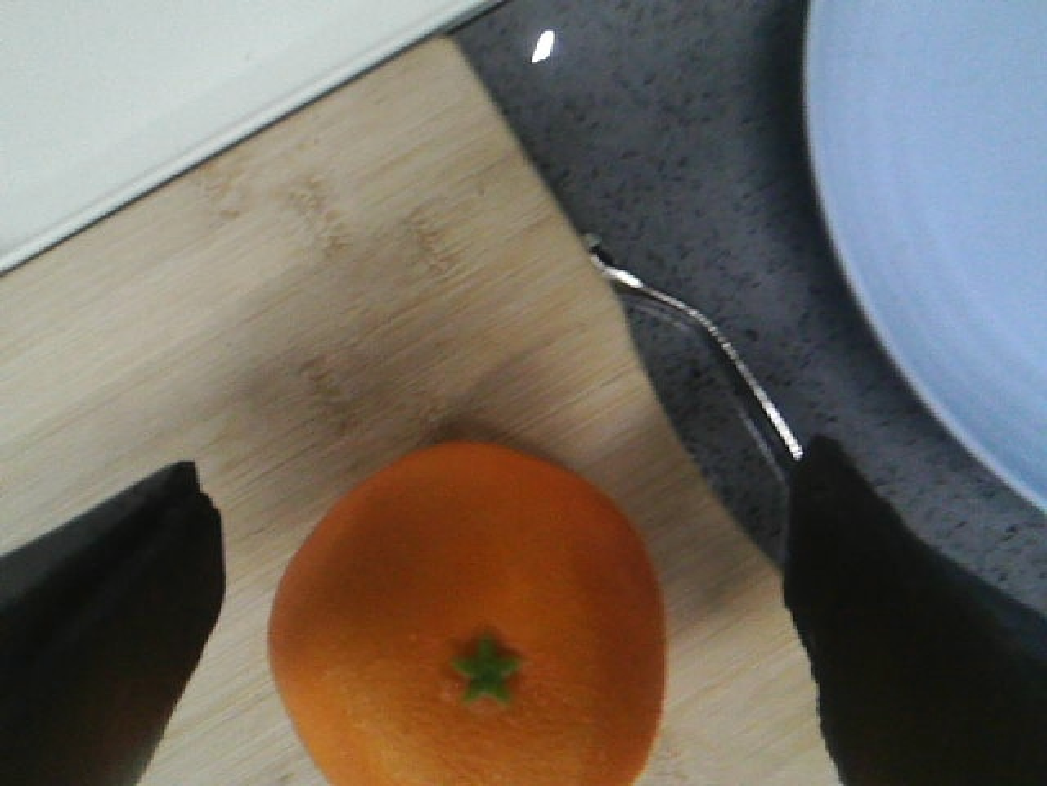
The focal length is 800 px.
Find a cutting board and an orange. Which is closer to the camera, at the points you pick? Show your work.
Cutting board: pixel (365, 287), depth ≈ 18.9 cm
Orange: pixel (467, 626), depth ≈ 13.0 cm
Comparison: 13.0 < 18.9
Closer to the camera: orange
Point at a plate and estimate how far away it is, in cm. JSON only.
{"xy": [925, 89], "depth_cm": 21.0}
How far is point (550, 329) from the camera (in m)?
0.189
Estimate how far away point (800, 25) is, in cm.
21.2
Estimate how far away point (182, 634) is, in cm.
9.1
